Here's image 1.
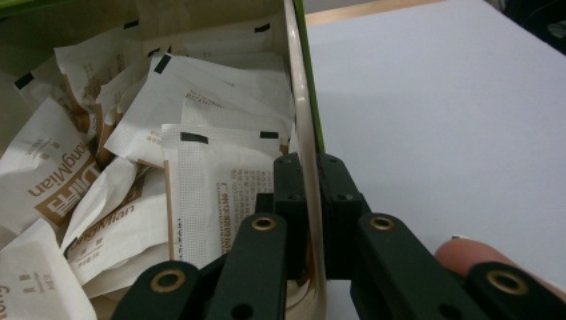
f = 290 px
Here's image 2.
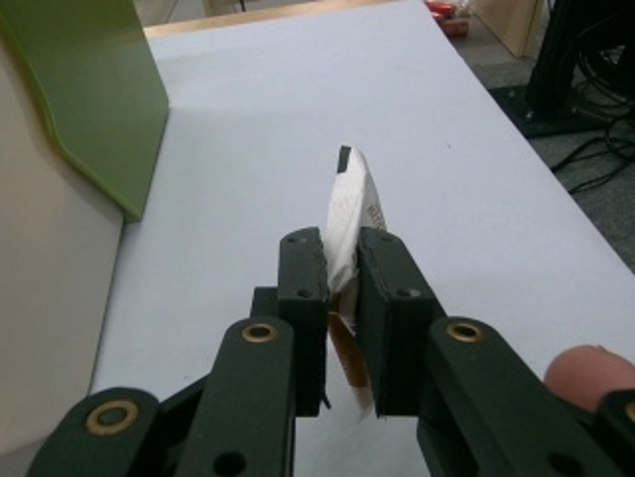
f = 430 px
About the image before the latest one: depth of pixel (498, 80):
222 mm
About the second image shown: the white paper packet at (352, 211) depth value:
113 mm
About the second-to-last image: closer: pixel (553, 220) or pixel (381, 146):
Pixel (553, 220)
